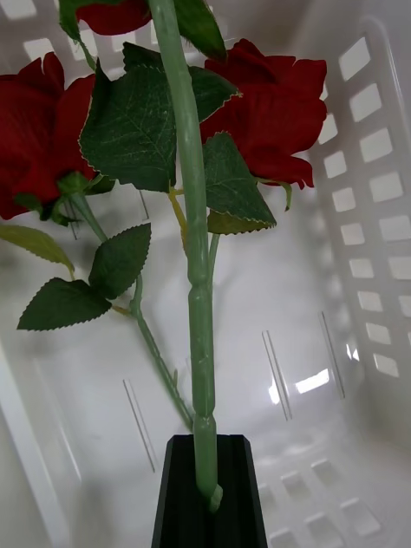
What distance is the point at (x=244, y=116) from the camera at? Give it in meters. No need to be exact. 0.20 meters.
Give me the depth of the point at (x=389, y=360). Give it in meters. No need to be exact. 0.24 meters.
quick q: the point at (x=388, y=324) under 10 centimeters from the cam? No.
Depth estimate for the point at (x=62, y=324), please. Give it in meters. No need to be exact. 0.18 meters.
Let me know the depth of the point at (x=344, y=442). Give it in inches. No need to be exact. 10 inches.
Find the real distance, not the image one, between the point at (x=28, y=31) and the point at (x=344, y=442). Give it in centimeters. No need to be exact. 34 centimeters.
